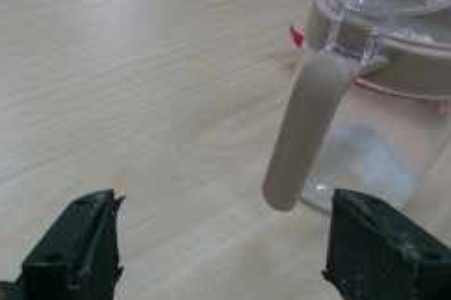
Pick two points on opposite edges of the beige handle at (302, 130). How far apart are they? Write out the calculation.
Real size ≈ 6.3 cm
Opposite edges: (263, 190), (348, 60)
Size in pixels = √((348 − 263)² + (190 − 60)²) = 155 px
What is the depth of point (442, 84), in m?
0.145
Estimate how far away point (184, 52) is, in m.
0.320
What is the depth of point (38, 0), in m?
0.374
